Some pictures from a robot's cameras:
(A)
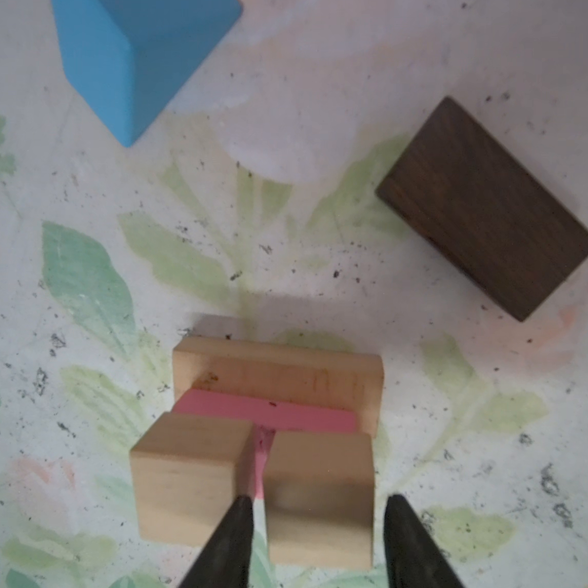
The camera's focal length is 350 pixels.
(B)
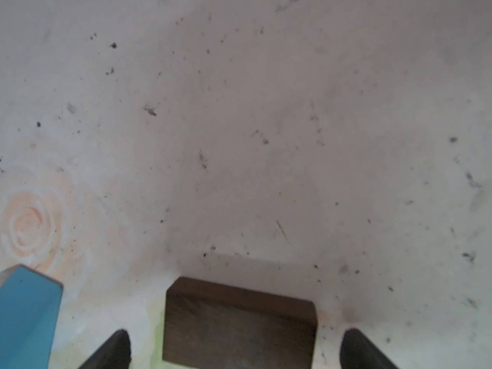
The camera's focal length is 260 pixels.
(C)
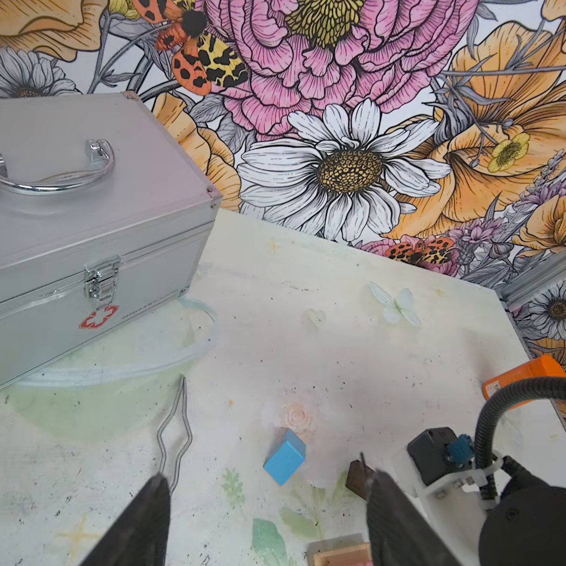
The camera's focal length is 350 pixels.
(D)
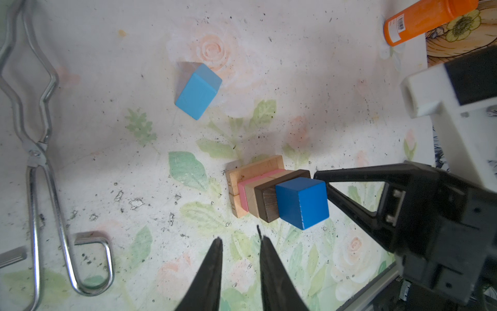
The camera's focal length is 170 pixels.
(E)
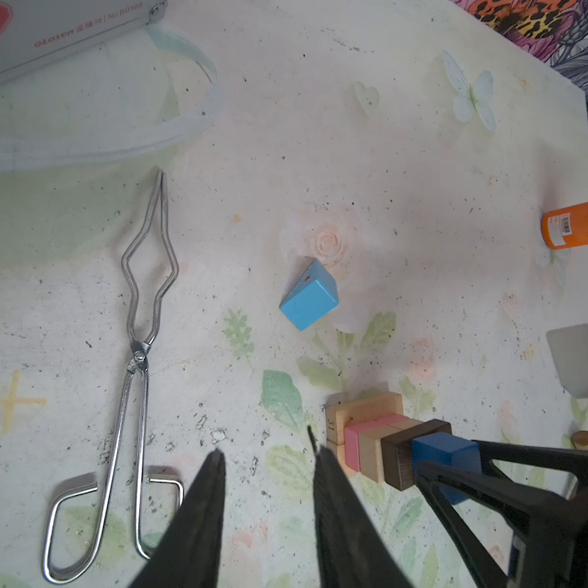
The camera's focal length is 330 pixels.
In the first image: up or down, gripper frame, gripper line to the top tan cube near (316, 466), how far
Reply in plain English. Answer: That's 0.012 metres up, gripper frame.
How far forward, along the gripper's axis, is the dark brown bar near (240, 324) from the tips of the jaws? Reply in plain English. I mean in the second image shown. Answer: I'd say 0.008 metres.
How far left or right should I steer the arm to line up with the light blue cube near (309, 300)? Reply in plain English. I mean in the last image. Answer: 0.032 metres right, roughly.
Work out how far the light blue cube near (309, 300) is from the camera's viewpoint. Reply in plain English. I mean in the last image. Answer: Roughly 0.260 metres.
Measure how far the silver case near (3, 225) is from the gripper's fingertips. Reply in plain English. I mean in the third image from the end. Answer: Around 0.249 metres, I'd say.
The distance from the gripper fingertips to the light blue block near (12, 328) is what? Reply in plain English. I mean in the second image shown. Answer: 0.104 metres away.
